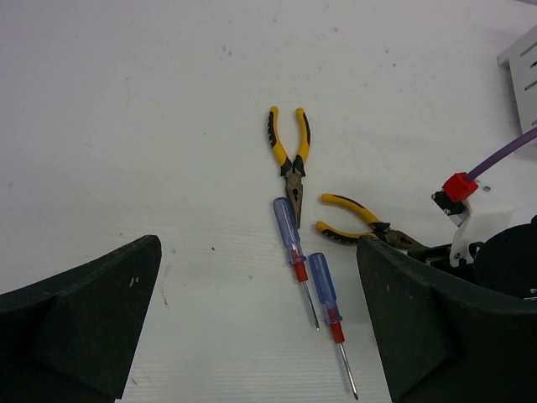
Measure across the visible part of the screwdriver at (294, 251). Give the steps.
Real size ≈ 15.5 cm
Opposite edges: (279, 197), (316, 328)
Size in pixels = √((316 − 279)² + (328 − 197)²) = 136 px
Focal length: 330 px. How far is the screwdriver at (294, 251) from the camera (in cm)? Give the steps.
Depth = focal length × real size / size in pixels = 330 × 15.5 / 136 = 37.6 cm
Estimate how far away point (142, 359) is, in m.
0.329
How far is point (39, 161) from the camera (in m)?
0.363
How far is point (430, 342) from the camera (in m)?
0.083
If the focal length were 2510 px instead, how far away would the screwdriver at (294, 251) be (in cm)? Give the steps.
Depth = focal length × real size / size in pixels = 2510 × 15.5 / 136 = 286.1 cm
